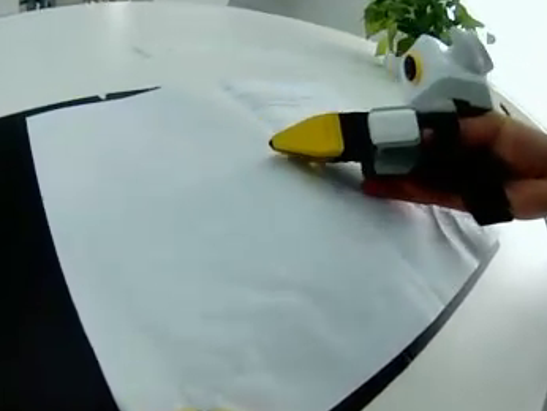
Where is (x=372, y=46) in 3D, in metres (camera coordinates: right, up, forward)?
(0.452, 0.690, 1.288)

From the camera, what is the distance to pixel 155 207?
7.10 inches

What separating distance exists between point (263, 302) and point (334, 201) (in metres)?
0.103

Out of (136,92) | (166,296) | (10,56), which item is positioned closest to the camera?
(166,296)

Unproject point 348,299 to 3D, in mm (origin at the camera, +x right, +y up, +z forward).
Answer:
(41, -48, 170)

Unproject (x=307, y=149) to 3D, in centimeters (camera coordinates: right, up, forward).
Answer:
(2.3, 3.7, 21.6)

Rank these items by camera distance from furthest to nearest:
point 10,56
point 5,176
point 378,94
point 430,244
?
point 378,94, point 10,56, point 430,244, point 5,176

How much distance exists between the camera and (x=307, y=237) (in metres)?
0.195

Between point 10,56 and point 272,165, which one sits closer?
point 272,165

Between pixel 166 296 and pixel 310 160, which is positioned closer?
pixel 166 296

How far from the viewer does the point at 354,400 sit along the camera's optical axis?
134mm

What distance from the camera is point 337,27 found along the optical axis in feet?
8.413

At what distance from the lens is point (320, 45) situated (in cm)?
80.4

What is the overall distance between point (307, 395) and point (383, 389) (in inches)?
1.83

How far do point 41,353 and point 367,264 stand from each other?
0.584 ft

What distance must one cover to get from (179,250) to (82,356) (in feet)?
0.237

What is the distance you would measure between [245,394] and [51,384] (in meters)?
0.080

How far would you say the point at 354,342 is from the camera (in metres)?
0.152

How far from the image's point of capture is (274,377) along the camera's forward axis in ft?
0.418

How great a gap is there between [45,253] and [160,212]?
0.068 metres

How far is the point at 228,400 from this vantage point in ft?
0.374

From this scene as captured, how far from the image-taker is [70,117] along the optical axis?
0.233 metres

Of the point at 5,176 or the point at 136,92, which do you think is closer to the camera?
the point at 5,176
